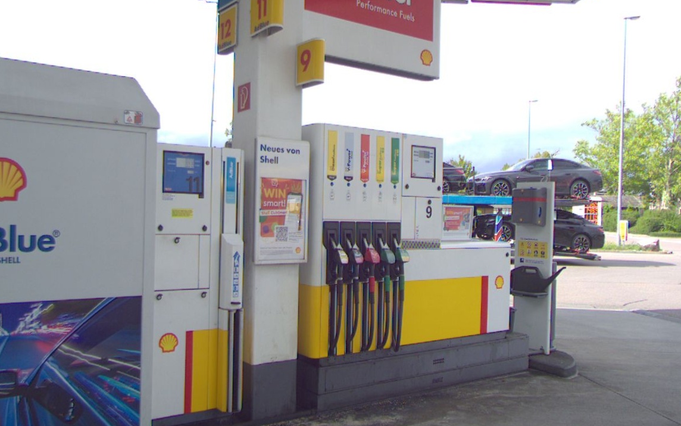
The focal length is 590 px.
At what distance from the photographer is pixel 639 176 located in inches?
2920

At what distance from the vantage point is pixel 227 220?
4017mm

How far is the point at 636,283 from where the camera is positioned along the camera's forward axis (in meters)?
15.0

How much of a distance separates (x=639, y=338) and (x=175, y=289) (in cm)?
668

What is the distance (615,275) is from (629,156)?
62035mm

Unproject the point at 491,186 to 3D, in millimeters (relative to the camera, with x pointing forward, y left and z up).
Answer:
(21456, -5310, 921)

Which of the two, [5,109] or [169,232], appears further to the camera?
[169,232]

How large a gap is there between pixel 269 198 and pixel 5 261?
1802mm

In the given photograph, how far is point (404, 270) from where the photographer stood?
197 inches

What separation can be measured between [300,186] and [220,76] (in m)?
0.96

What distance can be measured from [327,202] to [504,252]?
7.48 ft

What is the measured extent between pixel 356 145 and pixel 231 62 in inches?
45.2

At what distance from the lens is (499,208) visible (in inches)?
254

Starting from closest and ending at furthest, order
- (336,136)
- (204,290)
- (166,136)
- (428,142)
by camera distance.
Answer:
(166,136) → (204,290) → (336,136) → (428,142)

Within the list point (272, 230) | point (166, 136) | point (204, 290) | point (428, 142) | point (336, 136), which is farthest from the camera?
point (428, 142)

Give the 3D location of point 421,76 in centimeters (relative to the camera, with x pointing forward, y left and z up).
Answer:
(538, -72, 118)

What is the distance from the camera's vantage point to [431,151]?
522cm

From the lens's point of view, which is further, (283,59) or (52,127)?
(283,59)

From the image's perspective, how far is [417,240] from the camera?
5.27 meters

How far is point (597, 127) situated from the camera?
73.7 metres

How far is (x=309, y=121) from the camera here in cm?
444

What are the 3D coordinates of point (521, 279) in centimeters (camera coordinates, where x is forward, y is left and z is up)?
(639, -188, -67)

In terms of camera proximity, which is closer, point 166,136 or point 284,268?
point 166,136
